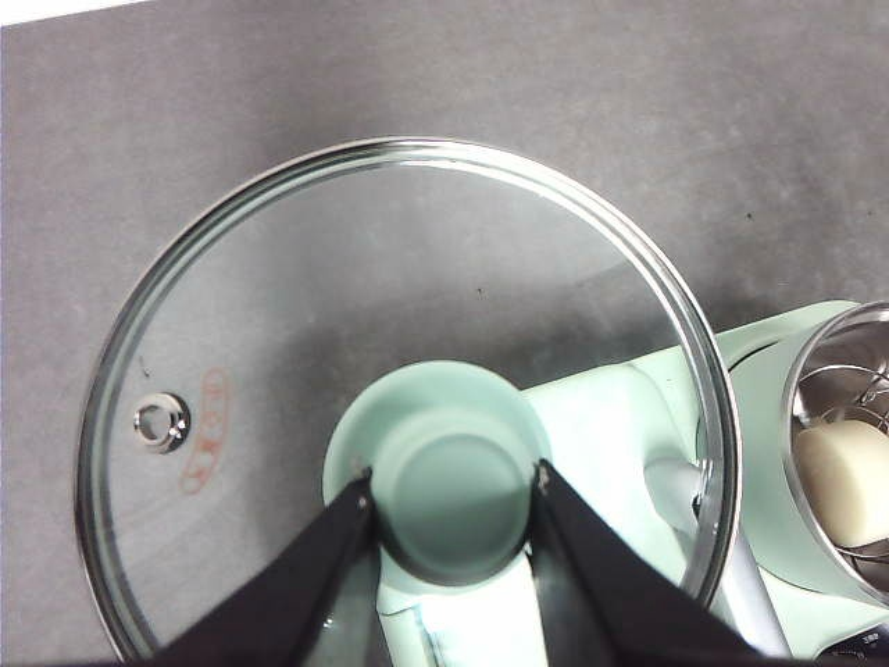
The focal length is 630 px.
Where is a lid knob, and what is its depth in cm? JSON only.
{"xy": [454, 489], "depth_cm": 10.2}
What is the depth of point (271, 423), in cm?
41.7
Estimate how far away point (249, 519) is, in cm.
40.1
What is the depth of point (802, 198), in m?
0.504
